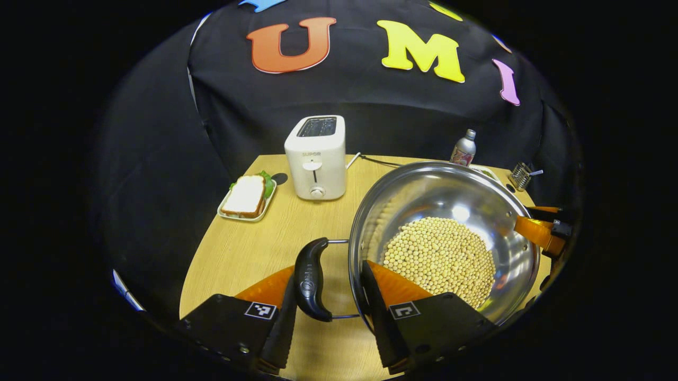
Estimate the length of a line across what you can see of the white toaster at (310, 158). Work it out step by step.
True span ≈ 11.0 cm
Endpoints: (287, 160), (345, 156)
Span in the image = √((345 − 287)² + (160 − 156)²) = 58 px
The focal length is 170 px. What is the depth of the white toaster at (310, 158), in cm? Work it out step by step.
Distance = focal length × true span ÷ span in the image = 170 × 11.0 ÷ 58 = 32.2 cm
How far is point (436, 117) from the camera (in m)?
0.514
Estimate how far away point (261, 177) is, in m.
0.393
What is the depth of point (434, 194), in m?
0.204
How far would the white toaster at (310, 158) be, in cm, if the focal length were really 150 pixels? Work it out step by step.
Distance = focal length × true span ÷ span in the image = 150 × 11.0 ÷ 58 = 28.4 cm
